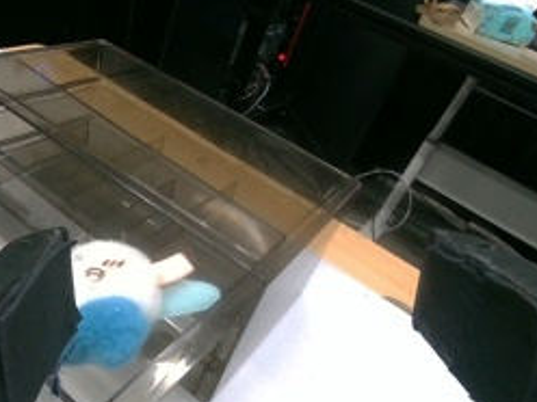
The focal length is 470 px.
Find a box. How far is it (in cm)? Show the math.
Location: (505, 22)
Edge pixels: (464, 9), (536, 33)
Apparent span = sqrt((536 - 464)^2 + (33 - 9)^2) = 76 px
True span: about 16.0 cm
Distance from the camera = focal length * true span / apparent span = 470 * 16.0 / 76 = 98.9 cm
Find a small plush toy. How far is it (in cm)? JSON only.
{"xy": [133, 290], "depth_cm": 18.1}
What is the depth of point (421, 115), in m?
1.473
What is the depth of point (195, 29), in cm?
144.9
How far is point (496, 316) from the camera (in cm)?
7.7
